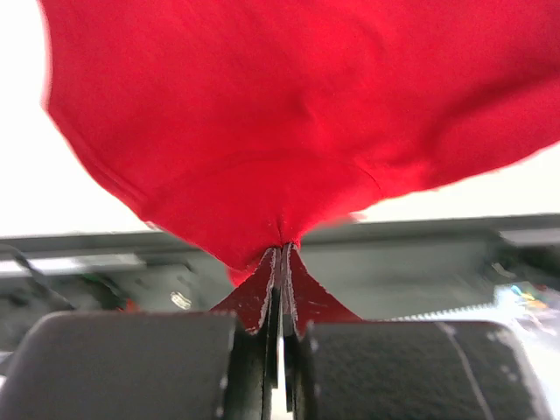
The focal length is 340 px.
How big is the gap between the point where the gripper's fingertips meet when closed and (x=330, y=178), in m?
0.24

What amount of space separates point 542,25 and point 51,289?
608 millimetres

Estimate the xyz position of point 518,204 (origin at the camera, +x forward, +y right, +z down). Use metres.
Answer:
(0.477, 0.328, -0.010)

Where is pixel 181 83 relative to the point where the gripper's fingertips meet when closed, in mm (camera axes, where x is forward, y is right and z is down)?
(167, -94, -137)

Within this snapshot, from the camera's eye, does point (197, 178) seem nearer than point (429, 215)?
Yes

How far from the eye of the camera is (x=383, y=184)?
400 mm

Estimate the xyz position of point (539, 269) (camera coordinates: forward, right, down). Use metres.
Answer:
(0.494, 0.371, 0.085)

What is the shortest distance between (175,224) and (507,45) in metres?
0.43

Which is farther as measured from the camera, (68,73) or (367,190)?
(367,190)

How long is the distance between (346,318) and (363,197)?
1.096ft

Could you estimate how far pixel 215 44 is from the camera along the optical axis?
313 mm

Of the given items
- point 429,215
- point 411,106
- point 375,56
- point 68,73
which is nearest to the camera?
point 68,73

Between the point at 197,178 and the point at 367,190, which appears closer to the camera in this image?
the point at 197,178

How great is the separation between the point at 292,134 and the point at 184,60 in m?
0.12

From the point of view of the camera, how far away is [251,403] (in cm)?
6.1

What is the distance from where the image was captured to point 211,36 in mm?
310

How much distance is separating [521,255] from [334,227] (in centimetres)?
29.9

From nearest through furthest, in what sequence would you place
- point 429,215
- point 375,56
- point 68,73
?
point 68,73
point 375,56
point 429,215

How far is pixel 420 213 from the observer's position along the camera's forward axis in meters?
0.43

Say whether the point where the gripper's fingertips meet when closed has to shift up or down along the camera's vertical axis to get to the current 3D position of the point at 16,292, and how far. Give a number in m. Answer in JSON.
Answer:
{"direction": "down", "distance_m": 0.056}

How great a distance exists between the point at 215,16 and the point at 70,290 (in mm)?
286

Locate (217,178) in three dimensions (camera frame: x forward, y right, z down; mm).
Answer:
(343, -67, -33)

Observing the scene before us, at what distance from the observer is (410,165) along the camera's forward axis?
399mm

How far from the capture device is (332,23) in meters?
0.34

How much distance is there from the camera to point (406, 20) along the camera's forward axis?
36.0 cm

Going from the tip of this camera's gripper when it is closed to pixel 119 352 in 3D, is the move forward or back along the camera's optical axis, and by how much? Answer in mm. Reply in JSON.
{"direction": "back", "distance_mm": 117}

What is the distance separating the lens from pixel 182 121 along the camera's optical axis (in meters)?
0.33
